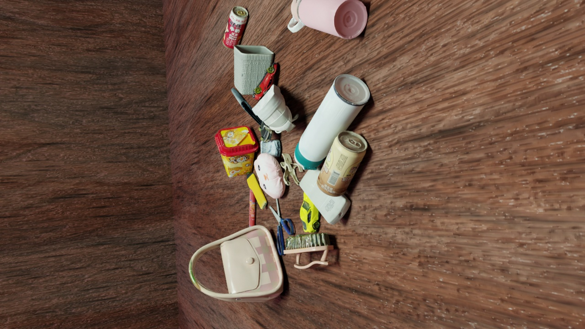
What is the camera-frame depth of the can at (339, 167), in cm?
74.9
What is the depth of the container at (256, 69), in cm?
112.7
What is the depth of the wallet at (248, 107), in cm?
114.8
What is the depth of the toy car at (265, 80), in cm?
107.2
